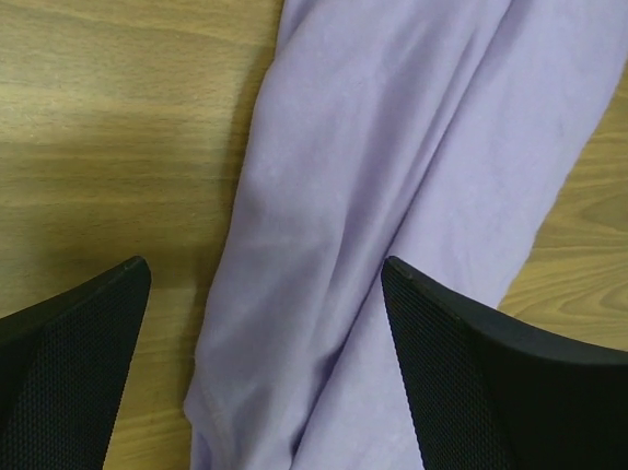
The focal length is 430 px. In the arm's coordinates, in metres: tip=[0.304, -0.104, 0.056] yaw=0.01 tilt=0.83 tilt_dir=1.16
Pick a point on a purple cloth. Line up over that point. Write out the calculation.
Purple cloth: at (442, 79)
Where the gripper would land: (236, 250)
Error right in the picture ~ 0.091 m
Error up in the picture ~ 0.072 m
Picture right, in the arm's axes = (cos(yaw), sin(yaw)) = (cos(0.01), sin(0.01)) = (1.000, 0.010)
Picture up, in the arm's axes = (-sin(yaw), cos(yaw)) = (-0.010, 1.000)
Move = error right * picture right + error up * picture up = 0.091 * (1.000, 0.010) + 0.072 * (-0.010, 1.000) = (0.090, 0.073) m
Target = tip + move = (0.304, -0.104) + (0.090, 0.073) = (0.394, -0.031) m
Length of the move = sqrt(0.090**2 + 0.073**2) = 0.116 m
Already lined up (within 0.02 m)? 0.116 >= 0.02, so no
